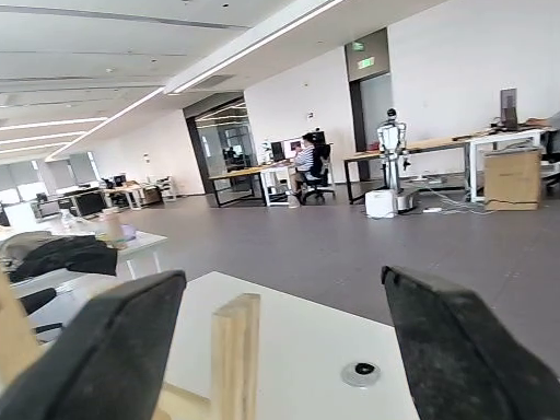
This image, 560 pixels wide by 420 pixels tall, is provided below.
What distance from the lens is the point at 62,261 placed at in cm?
129.9

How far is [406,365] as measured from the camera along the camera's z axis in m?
0.083

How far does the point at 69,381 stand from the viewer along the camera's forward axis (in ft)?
0.176

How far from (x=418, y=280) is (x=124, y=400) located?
0.229 ft

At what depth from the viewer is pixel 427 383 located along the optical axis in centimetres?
7.2

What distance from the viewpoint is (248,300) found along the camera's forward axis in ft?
0.567

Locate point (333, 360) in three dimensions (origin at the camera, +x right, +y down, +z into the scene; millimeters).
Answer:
(81, 230, 485)

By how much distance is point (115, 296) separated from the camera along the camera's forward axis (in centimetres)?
7.2

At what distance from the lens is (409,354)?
0.267 ft

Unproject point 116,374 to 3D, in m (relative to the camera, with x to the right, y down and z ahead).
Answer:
(-0.032, 0.032, 0.063)

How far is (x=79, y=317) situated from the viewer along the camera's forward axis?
0.217ft

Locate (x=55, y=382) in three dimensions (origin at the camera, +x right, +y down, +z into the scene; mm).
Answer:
(-37, 28, 53)

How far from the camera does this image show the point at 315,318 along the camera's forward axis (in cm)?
60.5
